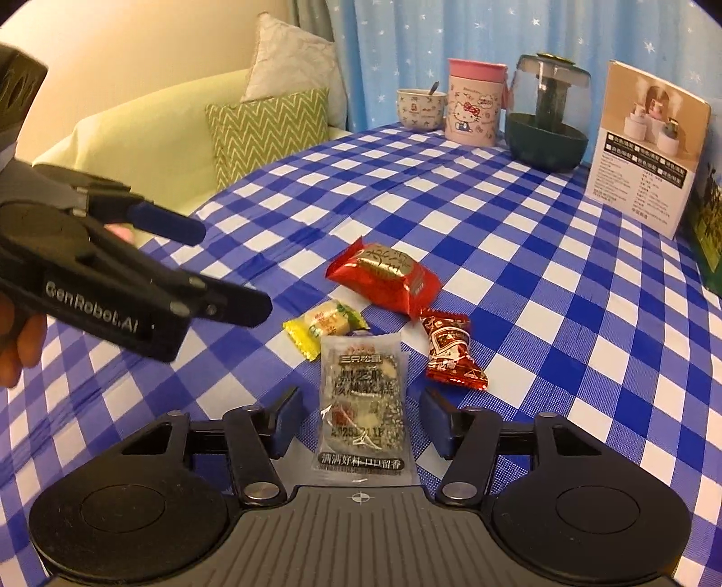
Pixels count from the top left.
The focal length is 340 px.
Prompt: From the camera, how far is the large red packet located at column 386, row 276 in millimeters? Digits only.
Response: 197

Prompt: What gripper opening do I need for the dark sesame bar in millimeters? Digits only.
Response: 33

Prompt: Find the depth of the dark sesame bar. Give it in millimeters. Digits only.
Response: 130

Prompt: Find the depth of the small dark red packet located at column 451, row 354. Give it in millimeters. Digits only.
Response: 168

